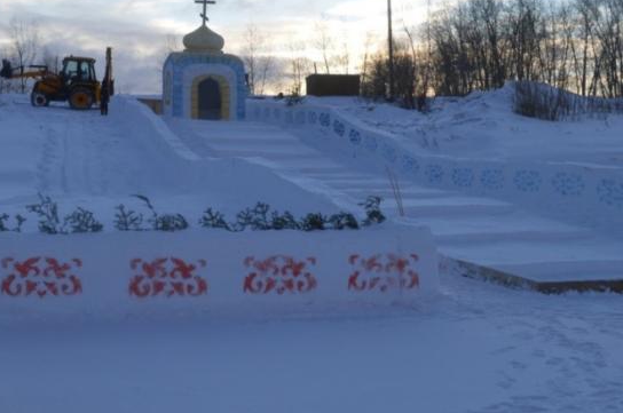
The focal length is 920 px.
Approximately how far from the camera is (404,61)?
159ft

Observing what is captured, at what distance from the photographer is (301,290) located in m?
8.13

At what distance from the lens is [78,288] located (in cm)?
752

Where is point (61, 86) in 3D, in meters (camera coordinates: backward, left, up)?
(-28.86, 8.07, 3.89)

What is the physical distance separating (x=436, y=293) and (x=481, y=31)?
47.3 meters

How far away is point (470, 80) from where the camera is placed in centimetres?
5323

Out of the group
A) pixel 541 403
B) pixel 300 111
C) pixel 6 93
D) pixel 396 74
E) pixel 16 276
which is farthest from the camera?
pixel 396 74

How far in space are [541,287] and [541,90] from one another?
61.8 ft

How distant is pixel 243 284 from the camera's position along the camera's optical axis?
26.1ft

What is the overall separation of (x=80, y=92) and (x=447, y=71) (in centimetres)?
2882

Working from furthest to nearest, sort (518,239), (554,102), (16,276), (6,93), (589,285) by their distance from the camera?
1. (6,93)
2. (554,102)
3. (518,239)
4. (589,285)
5. (16,276)

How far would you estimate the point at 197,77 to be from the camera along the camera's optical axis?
24.9 m

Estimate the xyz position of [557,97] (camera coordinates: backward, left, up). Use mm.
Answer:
(-26879, -6934, 3110)

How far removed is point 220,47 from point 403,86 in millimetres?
19471

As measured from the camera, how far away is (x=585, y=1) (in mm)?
55612

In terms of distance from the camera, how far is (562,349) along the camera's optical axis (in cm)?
722

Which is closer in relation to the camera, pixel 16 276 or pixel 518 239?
pixel 16 276

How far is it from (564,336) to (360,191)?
7.57 metres

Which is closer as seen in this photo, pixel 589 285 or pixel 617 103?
pixel 589 285

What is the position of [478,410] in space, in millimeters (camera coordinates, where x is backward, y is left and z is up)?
(-5688, -993, -1225)

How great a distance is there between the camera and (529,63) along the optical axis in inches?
2070

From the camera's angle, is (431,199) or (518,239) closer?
(518,239)

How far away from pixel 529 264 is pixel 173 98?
16214 millimetres
